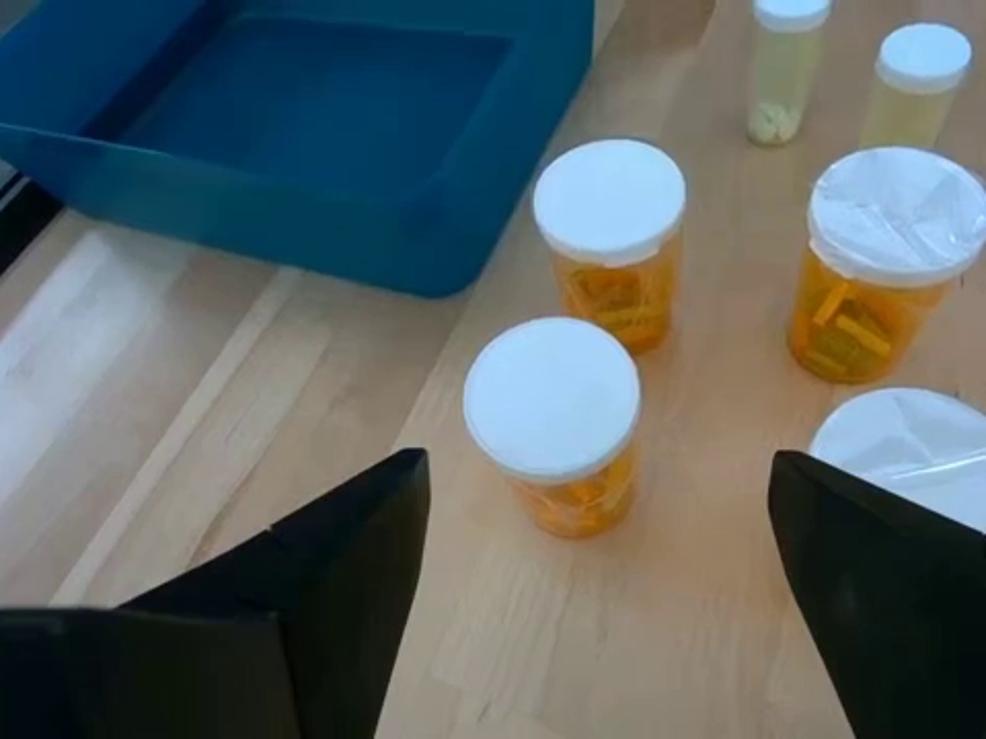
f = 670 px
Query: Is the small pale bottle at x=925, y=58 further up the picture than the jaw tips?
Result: Yes.
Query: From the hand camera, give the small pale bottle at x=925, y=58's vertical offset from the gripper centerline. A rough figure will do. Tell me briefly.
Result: Nudge it 8 centimetres up.
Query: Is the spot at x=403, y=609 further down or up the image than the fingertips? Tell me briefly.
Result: The spot at x=403, y=609 is further down in the image.
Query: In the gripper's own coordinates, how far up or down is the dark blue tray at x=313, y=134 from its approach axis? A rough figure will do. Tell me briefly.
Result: The dark blue tray at x=313, y=134 is 6 centimetres up.
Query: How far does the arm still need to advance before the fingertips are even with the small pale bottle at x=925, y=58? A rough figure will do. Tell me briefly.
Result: 14 centimetres forward.
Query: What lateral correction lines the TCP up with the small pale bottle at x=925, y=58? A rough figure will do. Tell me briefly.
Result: From here, 12 centimetres right.
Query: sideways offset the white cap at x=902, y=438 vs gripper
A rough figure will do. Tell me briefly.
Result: Estimate: 7 centimetres right.
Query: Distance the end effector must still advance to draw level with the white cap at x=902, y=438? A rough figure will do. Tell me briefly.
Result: 4 centimetres along the approach axis.
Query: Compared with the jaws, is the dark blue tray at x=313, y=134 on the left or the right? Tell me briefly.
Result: Easy: left.
